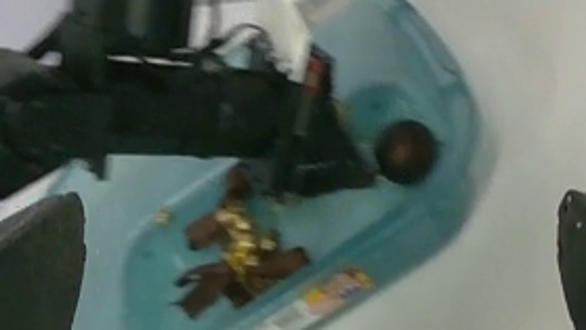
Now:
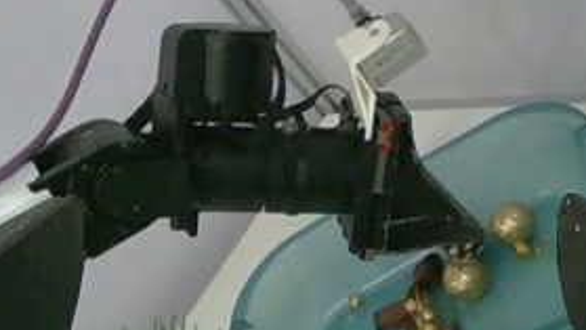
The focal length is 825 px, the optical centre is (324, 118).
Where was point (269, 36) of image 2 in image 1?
moved
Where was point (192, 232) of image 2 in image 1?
moved
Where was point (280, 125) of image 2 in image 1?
moved
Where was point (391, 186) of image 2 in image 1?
moved
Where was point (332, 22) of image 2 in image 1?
out of view
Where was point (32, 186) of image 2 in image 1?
moved
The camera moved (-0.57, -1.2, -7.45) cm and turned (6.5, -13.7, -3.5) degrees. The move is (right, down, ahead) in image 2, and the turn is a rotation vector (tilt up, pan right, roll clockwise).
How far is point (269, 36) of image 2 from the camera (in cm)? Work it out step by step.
Same point in image 1: it moved, so can't triangulate
Estimated depth ≈ 51.0 cm
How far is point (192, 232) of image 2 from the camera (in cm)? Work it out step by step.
Same point in image 1: it moved, so can't triangulate
Estimated depth ≈ 51.6 cm
